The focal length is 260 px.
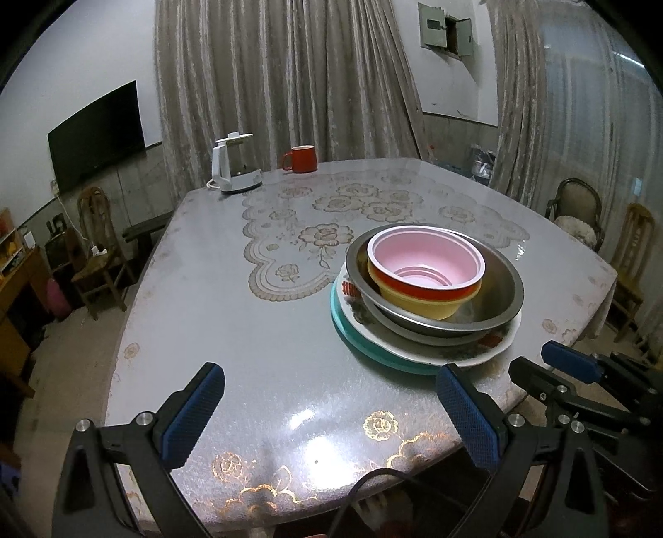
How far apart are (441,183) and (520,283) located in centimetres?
59.4

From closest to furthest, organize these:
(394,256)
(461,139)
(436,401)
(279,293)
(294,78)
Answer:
(436,401)
(394,256)
(279,293)
(294,78)
(461,139)

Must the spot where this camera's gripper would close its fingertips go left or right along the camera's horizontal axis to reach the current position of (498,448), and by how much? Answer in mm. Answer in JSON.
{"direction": "right", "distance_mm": 52}

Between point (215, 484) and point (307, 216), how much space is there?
0.456 meters

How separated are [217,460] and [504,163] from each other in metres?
2.889

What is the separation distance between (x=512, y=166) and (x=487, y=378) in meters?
2.676

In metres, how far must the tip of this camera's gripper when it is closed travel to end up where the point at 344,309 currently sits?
0.094

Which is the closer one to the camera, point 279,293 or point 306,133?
point 279,293

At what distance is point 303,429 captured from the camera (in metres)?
0.176

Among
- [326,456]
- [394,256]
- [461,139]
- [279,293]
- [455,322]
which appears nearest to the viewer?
[326,456]

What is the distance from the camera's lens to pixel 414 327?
0.611 feet

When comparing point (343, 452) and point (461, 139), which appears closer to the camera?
point (343, 452)

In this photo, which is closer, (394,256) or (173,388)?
(173,388)

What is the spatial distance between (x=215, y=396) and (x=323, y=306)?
0.197 m

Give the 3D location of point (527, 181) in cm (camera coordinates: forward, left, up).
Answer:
(173.5, -191.9, 104.6)

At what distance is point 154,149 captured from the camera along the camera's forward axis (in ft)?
4.543

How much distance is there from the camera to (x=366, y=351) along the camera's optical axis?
0.215 m

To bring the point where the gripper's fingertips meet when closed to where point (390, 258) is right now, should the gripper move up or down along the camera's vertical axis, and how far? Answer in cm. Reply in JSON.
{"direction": "up", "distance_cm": 6.7}

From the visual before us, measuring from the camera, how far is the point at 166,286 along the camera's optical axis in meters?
0.334

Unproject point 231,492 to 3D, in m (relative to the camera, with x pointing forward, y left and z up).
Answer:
(0.132, 0.072, -0.150)

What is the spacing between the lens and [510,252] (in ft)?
1.174

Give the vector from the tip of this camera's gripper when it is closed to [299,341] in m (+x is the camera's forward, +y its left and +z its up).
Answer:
(0.116, 0.029, -0.017)

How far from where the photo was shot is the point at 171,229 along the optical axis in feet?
1.695

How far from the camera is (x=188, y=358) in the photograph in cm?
23.2

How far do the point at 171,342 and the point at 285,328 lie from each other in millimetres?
139

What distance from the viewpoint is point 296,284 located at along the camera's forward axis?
31.9cm

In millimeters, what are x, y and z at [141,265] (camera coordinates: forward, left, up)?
(1652, 1520, 187)
